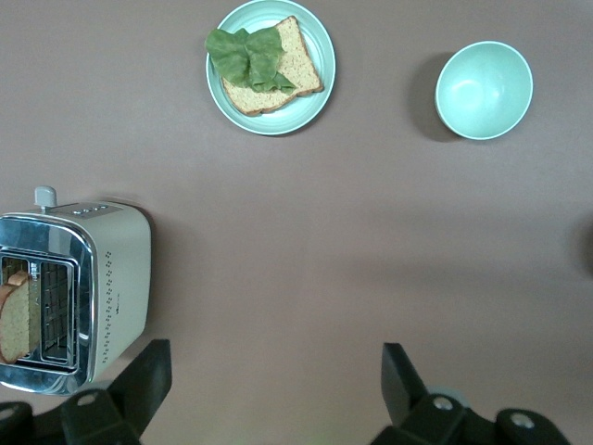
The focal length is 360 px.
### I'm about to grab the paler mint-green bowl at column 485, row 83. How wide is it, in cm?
13.2 centimetres.

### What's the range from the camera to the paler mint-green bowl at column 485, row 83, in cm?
54.8 centimetres.

